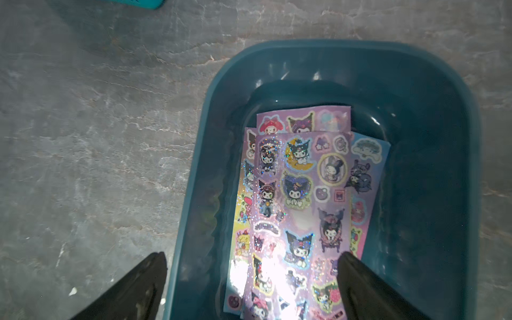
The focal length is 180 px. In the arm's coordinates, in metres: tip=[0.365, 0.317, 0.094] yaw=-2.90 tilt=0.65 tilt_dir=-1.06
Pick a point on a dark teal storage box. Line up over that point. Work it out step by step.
Dark teal storage box: pixel (409, 99)
Going straight down, the gripper lands at: (268, 230)
Error right in the image ≈ 0.108 m
Error up in the image ≈ 0.097 m
Image right, in the arm's axes = (cos(yaw), sin(yaw)) = (cos(-2.90), sin(-2.90)) = (-0.971, -0.239)
Image up, in the arm's axes = (-sin(yaw), cos(yaw)) = (0.239, -0.971)
Move = error right * image right + error up * image up = 0.108 * (-0.971, -0.239) + 0.097 * (0.239, -0.971) = (-0.082, -0.120) m
Goal = tip + move = (0.365, 0.317) + (-0.082, -0.120) = (0.283, 0.197) m
Length of the move = sqrt((-0.082)^2 + (-0.120)^2) = 0.145 m
Lined up already (within 0.02 m)? 0.145 >= 0.02, so no
